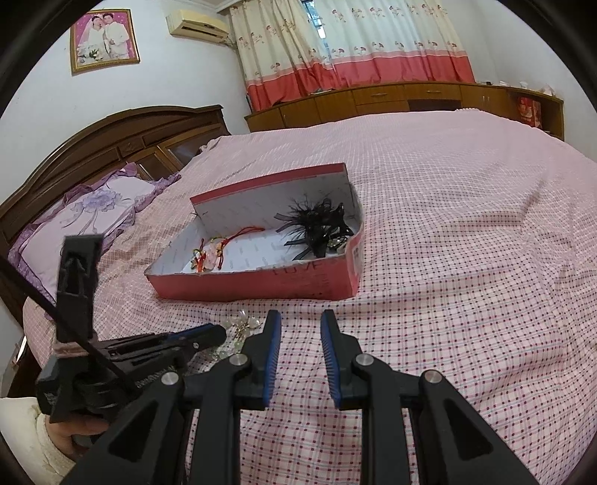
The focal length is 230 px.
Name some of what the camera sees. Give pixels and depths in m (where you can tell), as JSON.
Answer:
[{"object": "box", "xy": [261, 284], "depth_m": 0.207}, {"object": "purple pillow", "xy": [82, 216]}, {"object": "wooden headboard", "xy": [112, 142]}, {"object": "pink checked bedspread", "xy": [466, 261], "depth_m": 0.185}]

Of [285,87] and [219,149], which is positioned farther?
[285,87]

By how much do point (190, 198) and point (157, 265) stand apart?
0.135m

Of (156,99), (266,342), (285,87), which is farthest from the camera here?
(285,87)

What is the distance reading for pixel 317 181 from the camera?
29.5cm

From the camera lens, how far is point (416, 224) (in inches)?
9.97

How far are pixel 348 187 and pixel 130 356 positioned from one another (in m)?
0.300

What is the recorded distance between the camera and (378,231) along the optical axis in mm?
269

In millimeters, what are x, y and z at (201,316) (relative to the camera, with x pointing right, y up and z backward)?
(-107, -62, -230)

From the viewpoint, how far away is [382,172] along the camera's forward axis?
40.1cm

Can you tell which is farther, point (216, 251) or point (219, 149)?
point (219, 149)

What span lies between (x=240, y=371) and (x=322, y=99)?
236.2 cm

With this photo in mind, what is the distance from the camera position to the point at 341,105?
5.886ft

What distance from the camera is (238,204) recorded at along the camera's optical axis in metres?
0.351

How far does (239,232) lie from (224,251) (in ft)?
0.175

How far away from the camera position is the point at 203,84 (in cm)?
145.2

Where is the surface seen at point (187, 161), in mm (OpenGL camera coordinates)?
(-682, 597, -1190)

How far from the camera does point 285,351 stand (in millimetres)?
176
